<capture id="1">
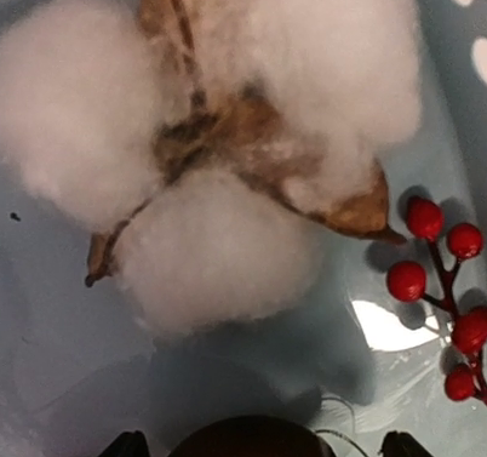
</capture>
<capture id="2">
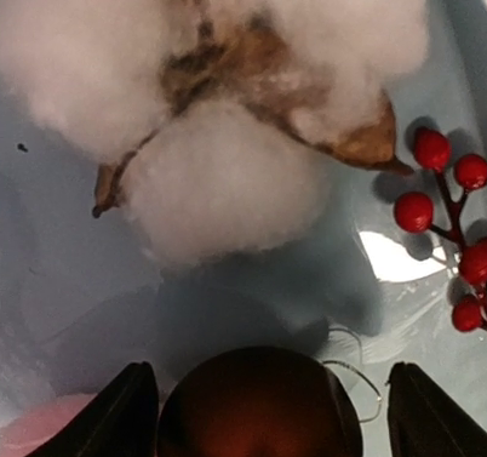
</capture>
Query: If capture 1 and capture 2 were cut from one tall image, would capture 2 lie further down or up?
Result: Down.
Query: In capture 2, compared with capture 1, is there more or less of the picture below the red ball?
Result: More.
